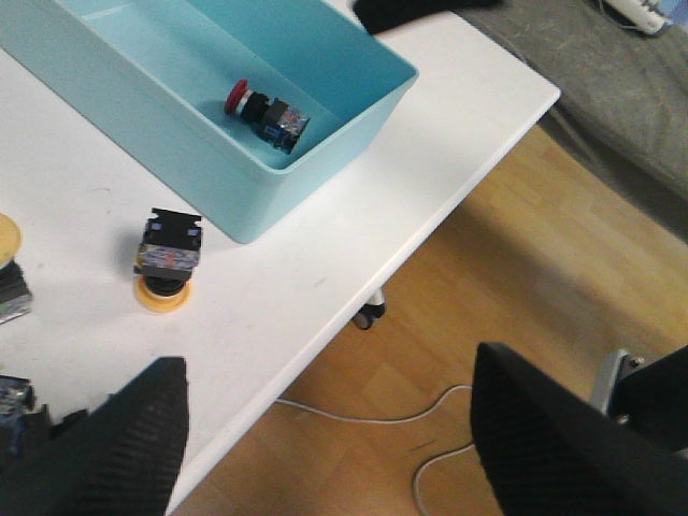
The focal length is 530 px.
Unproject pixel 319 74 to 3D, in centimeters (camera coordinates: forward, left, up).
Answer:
(55.3, 2.6, 16.7)

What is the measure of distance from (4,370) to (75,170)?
16.1cm

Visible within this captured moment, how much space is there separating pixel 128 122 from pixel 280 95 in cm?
17.7

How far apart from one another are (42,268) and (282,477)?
826 millimetres

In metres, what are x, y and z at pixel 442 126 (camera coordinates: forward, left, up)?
(0.638, -0.118, 0.130)

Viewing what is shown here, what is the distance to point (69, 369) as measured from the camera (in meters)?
0.329

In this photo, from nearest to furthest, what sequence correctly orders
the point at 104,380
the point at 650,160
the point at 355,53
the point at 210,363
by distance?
the point at 104,380
the point at 210,363
the point at 355,53
the point at 650,160

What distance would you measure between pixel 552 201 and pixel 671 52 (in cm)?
83.0

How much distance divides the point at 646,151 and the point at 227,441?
0.738 meters

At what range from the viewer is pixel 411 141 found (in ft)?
1.957

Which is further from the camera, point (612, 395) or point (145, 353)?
point (612, 395)

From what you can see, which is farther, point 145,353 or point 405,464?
point 405,464

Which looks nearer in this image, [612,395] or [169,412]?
[169,412]

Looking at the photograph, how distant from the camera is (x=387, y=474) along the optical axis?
112.9cm

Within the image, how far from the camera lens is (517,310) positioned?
152.4cm

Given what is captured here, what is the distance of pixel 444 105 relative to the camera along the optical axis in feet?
2.183

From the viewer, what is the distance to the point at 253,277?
416mm

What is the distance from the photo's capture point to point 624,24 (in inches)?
43.04

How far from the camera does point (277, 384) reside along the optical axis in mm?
375

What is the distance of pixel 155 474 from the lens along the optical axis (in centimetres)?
8.9

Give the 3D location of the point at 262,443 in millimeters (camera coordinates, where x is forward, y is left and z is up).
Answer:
(1064, 164, -420)

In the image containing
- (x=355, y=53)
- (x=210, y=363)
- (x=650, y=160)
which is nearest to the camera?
(x=210, y=363)

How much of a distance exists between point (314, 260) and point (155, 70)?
0.764 feet
